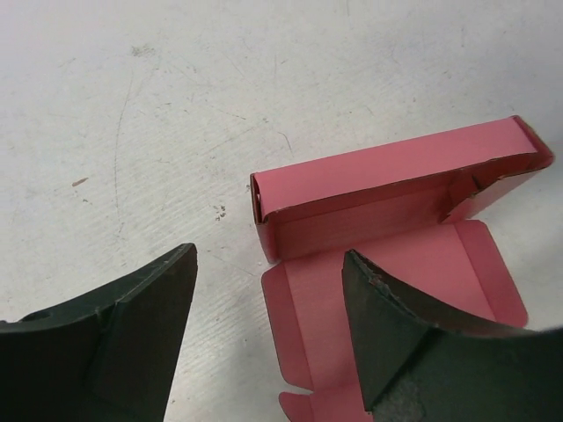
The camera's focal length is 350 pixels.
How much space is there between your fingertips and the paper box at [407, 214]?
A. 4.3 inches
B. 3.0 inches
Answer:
A
